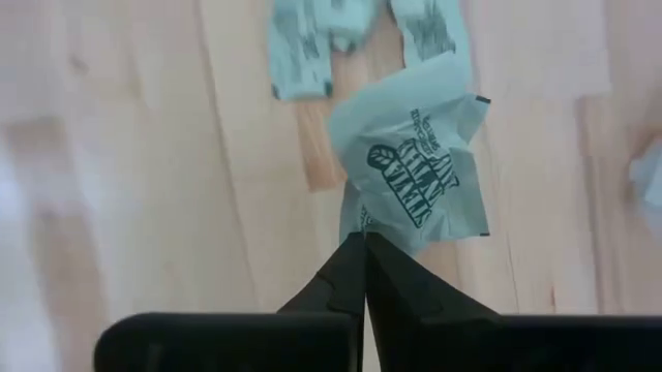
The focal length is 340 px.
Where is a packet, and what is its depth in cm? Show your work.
Pixel: (419, 176)
Endpoints: (341, 162), (470, 150)
Size in the image = √((470 − 341)² + (162 − 150)²) = 130 px
True size ≈ 4.4 cm
Distance = focal length × true size / size in the image = 340 × 4.4 / 130 = 11.5 cm
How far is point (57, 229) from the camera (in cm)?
20.3
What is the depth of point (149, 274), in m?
0.202
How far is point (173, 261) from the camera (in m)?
0.201
